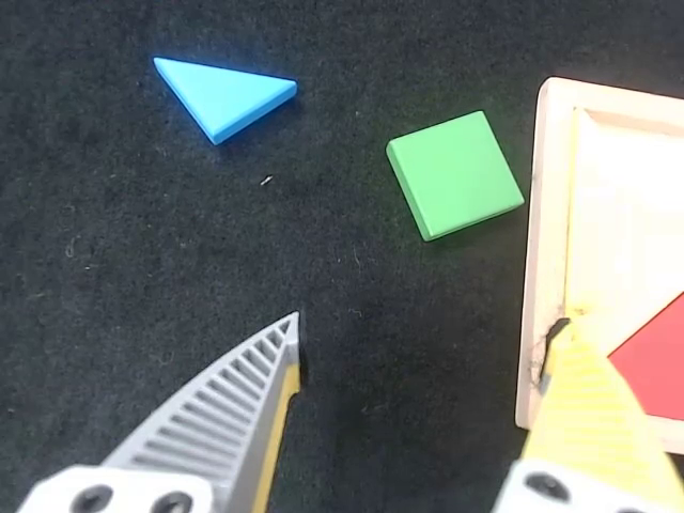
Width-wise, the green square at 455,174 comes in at 4 centimetres.
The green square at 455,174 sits 16 centimetres from the camera.
